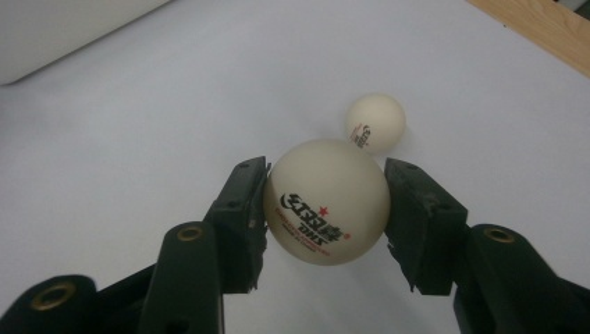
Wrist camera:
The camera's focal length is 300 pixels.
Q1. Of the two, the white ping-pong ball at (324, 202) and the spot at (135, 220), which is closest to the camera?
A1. white ping-pong ball at (324, 202)

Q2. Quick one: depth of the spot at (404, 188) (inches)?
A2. 3

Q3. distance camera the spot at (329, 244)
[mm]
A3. 73

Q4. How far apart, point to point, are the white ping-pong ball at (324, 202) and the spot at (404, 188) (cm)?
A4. 2

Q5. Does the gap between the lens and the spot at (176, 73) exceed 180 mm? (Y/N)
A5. Y

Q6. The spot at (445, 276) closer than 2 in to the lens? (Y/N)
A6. N

